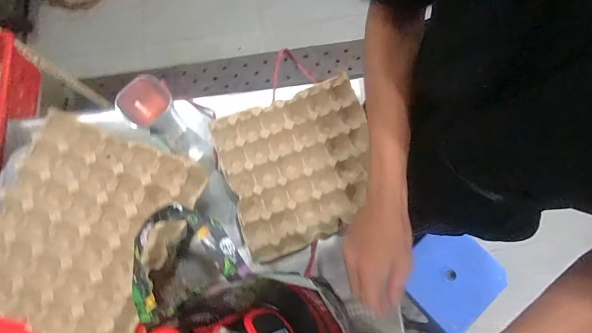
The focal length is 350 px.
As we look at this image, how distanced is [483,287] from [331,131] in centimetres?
69.4

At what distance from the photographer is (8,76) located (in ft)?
3.012

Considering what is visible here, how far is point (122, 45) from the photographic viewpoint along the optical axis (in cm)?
174.7

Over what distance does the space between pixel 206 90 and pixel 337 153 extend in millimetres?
1108

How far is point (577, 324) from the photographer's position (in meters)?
0.406

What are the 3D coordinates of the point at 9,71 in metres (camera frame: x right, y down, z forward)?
(-0.758, -0.251, 0.919)

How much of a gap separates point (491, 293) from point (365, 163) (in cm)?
65.5

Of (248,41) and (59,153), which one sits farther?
(248,41)

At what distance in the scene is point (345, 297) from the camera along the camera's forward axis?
663 millimetres

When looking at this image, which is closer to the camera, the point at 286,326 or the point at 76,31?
the point at 286,326

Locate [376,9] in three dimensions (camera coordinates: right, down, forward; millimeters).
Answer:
(92, -178, 393)

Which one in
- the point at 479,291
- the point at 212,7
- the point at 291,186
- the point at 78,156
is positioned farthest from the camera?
the point at 212,7

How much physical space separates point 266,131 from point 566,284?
49.9cm

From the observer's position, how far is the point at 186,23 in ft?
5.952

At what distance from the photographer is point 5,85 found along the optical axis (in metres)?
0.932

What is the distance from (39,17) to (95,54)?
0.355m

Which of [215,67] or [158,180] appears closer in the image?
[158,180]

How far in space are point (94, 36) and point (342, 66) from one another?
1.207 meters

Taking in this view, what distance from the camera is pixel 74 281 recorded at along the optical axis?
514mm

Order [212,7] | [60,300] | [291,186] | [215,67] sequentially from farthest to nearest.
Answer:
[212,7] → [215,67] → [291,186] → [60,300]

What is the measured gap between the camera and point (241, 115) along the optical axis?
0.690 metres

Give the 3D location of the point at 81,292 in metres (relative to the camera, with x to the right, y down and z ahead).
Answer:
(-0.316, 0.186, 0.512)

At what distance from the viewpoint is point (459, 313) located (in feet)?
3.254
